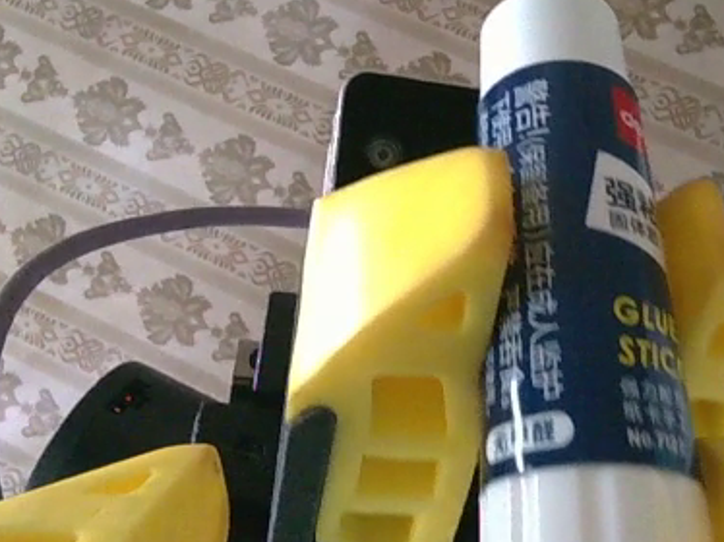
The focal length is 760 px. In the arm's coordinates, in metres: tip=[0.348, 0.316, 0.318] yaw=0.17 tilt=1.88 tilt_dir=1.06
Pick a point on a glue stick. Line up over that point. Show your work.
Glue stick: at (585, 308)
Where the gripper would land: (454, 479)
Offset right in the image ≈ 0.024 m
Offset up in the image ≈ -0.016 m (measured parallel to the ground, though from here the point appears above the landing spot)
Image right, in the arm's axes = (cos(yaw), sin(yaw)) = (cos(0.17), sin(0.17)) = (0.986, 0.169)
Image up, in the arm's axes = (-sin(yaw), cos(yaw)) = (-0.169, 0.986)
Move = offset right * image right + offset up * image up = 0.024 * (0.986, 0.169) + (-0.016) * (-0.169, 0.986) = (0.026, -0.012) m
Target = tip + move = (0.348, 0.316) + (0.026, -0.012) = (0.374, 0.304) m
Length of the move = sqrt(0.026^2 + (-0.012)^2) = 0.029 m
Lined up to begin with (within 0.02 m)? 0.029 >= 0.02, so no
